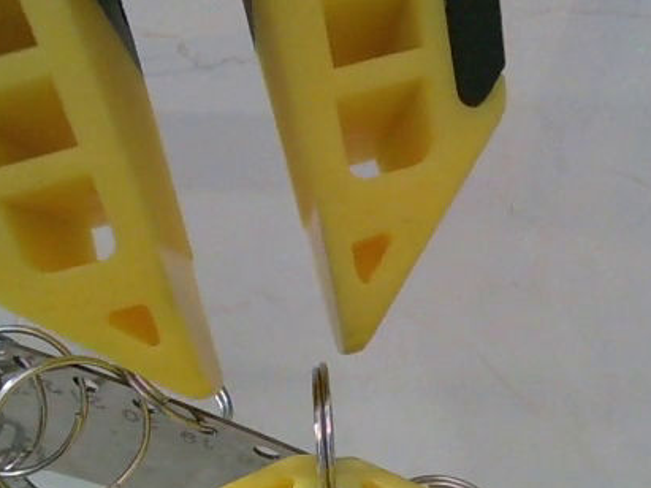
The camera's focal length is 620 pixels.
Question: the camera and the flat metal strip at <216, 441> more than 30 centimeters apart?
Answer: no

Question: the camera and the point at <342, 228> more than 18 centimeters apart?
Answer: no

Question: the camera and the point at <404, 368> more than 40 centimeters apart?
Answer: no

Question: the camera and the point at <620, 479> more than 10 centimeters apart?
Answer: yes

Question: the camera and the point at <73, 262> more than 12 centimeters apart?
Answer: no

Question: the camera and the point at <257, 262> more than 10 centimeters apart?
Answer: yes

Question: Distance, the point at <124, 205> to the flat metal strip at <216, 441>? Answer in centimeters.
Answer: Around 10.6 centimeters.

